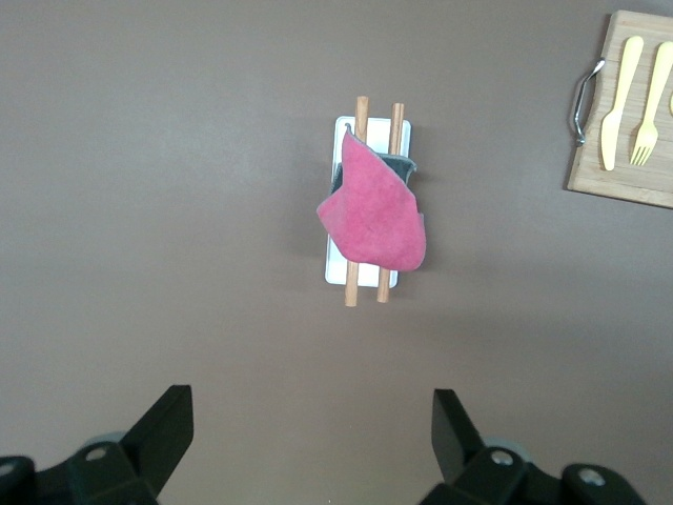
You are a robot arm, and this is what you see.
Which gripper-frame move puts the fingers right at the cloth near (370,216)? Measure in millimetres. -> 45 mm to the right, 82 mm up, 316 mm forward.
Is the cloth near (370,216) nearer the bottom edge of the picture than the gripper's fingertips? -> No.
